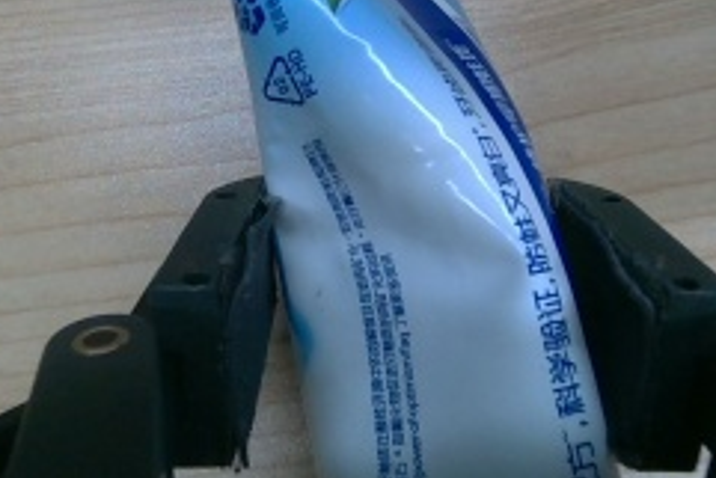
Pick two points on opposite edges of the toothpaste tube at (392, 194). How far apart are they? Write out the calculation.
True size ~ 3.2 cm
Edges: (277, 218), (534, 166)
Size in pixels = sqrt((534 - 277)**2 + (218 - 166)**2) = 262 px
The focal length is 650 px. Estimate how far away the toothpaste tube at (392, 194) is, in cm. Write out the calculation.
Distance = focal length * true size / size in pixels = 650 * 3.2 / 262 = 7.9 cm
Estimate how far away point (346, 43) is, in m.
0.071
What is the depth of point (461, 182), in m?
0.072
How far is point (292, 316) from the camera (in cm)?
8.3
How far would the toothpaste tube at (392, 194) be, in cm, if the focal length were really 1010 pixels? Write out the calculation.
Distance = focal length * true size / size in pixels = 1010 * 3.2 / 262 = 12.3 cm
